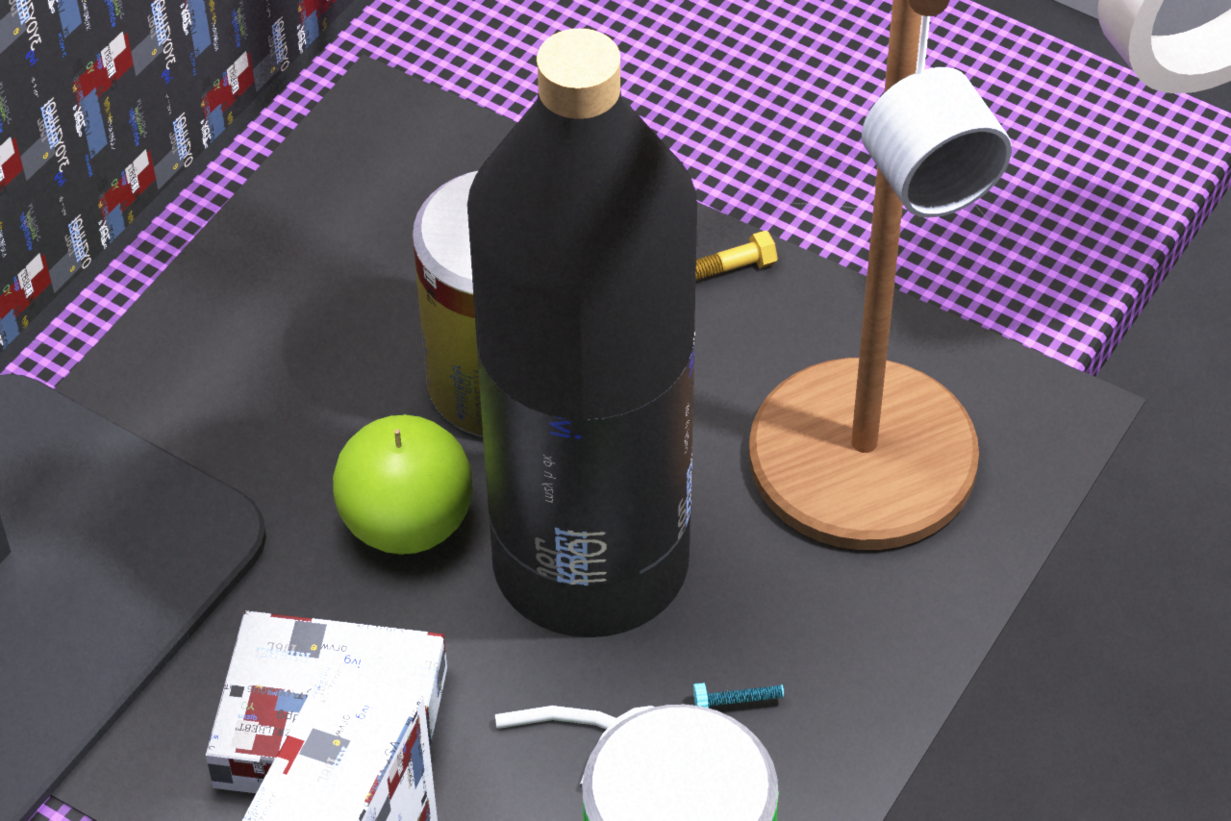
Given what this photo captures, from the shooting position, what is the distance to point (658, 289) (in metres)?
1.092

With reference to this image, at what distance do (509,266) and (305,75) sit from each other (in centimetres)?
42.6

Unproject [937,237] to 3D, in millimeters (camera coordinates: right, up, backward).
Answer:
(156, 84, -1402)

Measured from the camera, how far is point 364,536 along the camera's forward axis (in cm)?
126.2

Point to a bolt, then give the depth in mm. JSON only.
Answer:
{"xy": [735, 695], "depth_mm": 1229}

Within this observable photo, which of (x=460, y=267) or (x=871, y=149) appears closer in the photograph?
(x=871, y=149)

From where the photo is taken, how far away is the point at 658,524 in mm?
1212

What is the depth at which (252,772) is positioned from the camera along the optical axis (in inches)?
47.16

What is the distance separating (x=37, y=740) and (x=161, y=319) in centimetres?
24.1

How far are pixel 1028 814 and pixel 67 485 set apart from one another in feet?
3.656

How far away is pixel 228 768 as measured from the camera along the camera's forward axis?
47.18 inches

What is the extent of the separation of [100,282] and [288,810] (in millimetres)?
458

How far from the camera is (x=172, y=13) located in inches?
46.43

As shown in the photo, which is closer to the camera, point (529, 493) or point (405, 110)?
point (529, 493)

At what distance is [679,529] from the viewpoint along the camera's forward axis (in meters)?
1.235

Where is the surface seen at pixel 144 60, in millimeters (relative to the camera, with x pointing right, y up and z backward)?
(-192, 143, -1176)

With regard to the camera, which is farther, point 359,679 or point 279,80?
point 279,80

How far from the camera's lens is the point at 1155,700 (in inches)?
89.88
